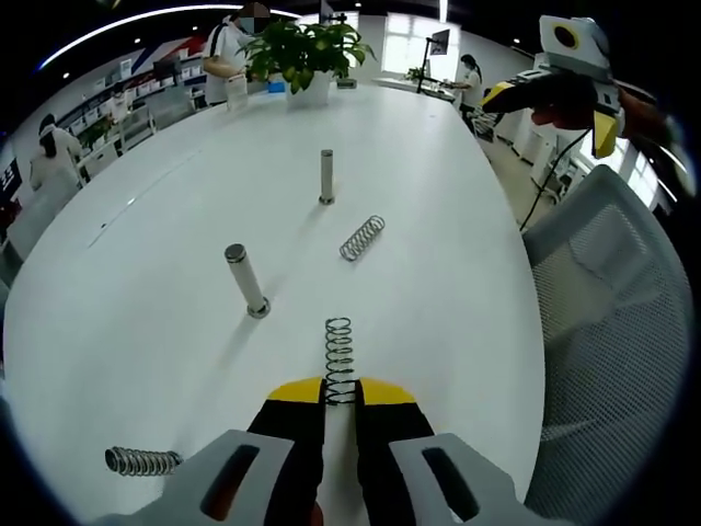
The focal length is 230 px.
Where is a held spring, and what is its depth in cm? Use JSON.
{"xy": [341, 353], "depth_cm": 13.8}
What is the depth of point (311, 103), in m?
0.577
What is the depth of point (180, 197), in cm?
24.6
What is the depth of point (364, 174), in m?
0.281
